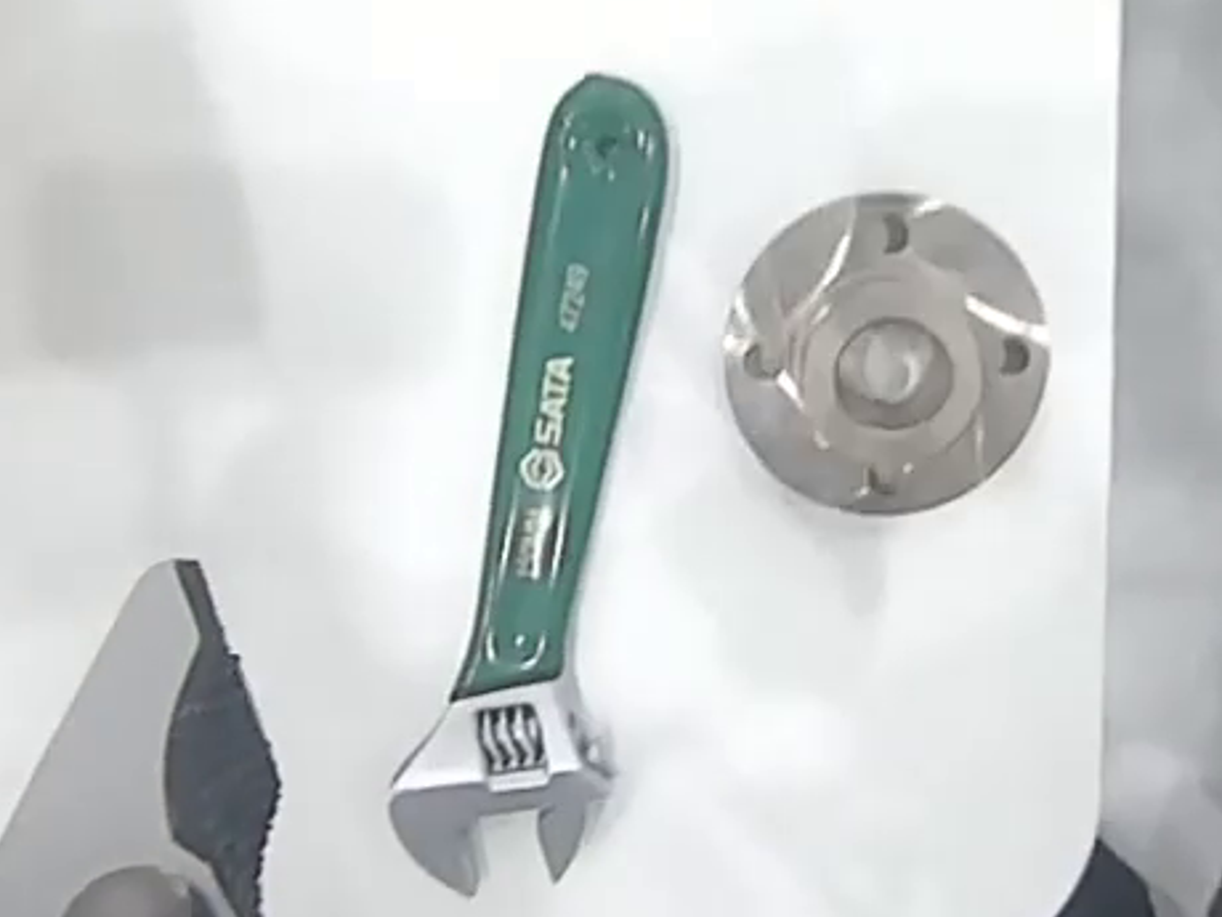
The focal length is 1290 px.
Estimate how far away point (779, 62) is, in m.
0.216
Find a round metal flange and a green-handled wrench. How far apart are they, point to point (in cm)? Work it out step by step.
Round metal flange: at (880, 341), depth ≈ 21.7 cm
Green-handled wrench: at (514, 740), depth ≈ 24.7 cm
Difference in the image plane ≈ 9.9 cm
Depth difference = 24.7 − 21.7 = 3.0 cm
Total distance = √(difference in the image plane² + depth difference²) = √(9.9² + 3.0²) = 10.3 cm
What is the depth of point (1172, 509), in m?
0.825
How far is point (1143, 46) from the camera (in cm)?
76.0
